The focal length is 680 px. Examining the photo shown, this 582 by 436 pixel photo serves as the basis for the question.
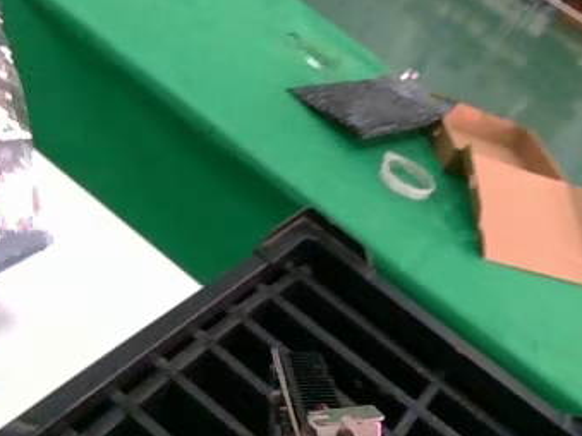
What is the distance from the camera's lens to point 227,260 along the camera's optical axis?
1.005 meters

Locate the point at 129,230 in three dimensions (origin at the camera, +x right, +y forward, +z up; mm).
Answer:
(-164, 692, -14)

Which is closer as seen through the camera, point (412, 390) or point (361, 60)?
point (412, 390)

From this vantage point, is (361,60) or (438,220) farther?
(361,60)

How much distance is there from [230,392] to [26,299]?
236 mm

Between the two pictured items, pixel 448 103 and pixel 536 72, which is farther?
pixel 536 72

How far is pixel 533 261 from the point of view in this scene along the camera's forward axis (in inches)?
40.06

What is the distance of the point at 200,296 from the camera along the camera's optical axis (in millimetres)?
443

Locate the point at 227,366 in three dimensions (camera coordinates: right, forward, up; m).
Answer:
(-0.041, 0.438, -0.097)

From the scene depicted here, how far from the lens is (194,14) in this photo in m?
1.196

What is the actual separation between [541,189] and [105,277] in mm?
781

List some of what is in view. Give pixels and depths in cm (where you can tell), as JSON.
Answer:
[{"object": "tape ring", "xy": [406, 174]}, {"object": "dark mat", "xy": [368, 107], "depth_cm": 114.8}]

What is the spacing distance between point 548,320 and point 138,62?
2.268 ft

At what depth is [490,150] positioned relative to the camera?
4.156 feet

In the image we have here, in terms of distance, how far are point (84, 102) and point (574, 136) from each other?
3582mm

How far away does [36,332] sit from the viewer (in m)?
0.554

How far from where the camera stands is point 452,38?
440.2 centimetres

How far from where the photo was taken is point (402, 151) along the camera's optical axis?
1121mm
